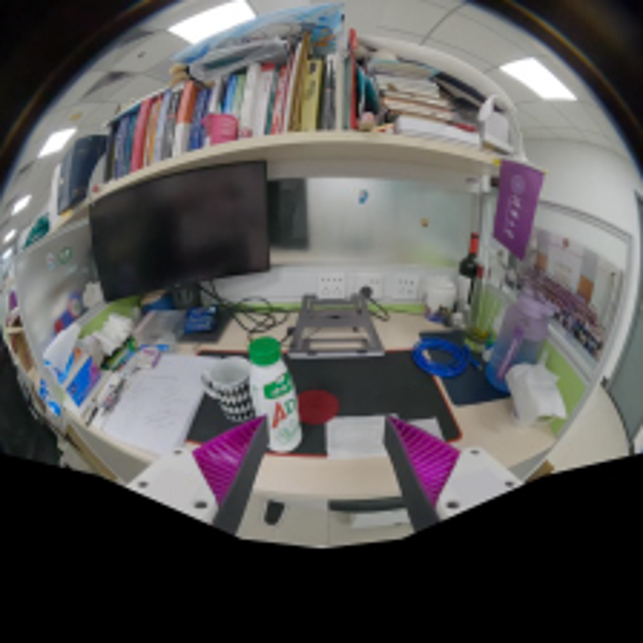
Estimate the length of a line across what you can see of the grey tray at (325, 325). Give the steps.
True size ≈ 18.4 cm
Edge pixels: (297, 325), (371, 325)
Apparent size = 371 - 297 = 74 px
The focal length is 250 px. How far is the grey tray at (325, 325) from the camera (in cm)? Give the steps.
Distance from the camera = focal length × true size / apparent size = 250 × 18.4 / 74 = 62.2 cm
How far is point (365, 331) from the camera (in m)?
0.602
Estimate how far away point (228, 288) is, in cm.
75.8
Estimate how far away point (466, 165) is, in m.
0.416
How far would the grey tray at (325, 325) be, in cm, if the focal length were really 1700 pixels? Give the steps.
Distance from the camera = focal length × true size / apparent size = 1700 × 18.4 / 74 = 422.7 cm
